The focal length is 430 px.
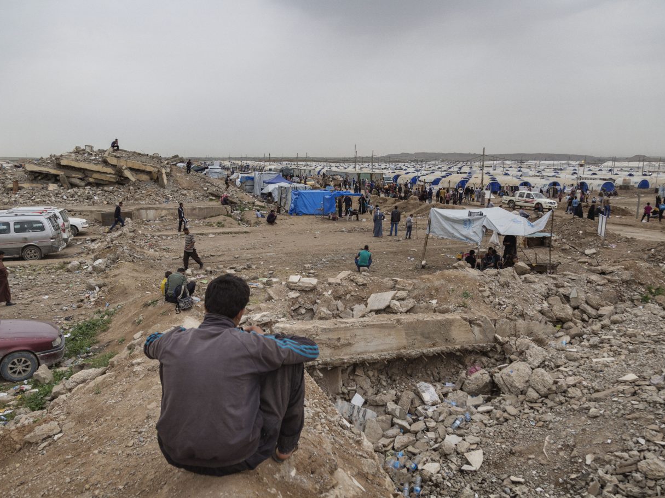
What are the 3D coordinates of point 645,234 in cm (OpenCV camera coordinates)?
(1421, -67, 1961)

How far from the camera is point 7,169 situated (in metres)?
37.0

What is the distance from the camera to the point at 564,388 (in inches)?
252

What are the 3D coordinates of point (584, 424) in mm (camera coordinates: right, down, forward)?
(3193, 2231, 5467)

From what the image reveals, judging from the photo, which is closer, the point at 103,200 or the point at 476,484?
the point at 476,484

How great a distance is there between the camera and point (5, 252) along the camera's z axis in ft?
43.4

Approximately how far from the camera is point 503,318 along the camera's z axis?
835cm

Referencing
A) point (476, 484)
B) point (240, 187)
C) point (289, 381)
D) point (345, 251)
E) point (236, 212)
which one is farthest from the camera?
point (240, 187)

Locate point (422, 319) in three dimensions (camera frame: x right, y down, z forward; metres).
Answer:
(1.61, 1.27, 7.68)

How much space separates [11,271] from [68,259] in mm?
1821

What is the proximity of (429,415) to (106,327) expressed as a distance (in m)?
6.41

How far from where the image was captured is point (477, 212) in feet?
40.2

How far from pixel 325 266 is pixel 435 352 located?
6.47m

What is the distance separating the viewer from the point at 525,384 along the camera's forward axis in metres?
6.69

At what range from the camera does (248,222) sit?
22134mm

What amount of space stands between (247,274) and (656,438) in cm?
917

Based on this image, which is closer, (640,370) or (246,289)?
(246,289)

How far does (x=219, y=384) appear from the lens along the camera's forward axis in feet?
6.58

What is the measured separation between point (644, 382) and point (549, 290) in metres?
3.91

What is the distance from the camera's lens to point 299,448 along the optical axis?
3.14 meters

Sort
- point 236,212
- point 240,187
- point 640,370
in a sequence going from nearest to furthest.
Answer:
point 640,370 → point 236,212 → point 240,187

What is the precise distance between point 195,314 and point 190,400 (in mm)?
6008

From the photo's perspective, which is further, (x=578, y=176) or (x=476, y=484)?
(x=578, y=176)
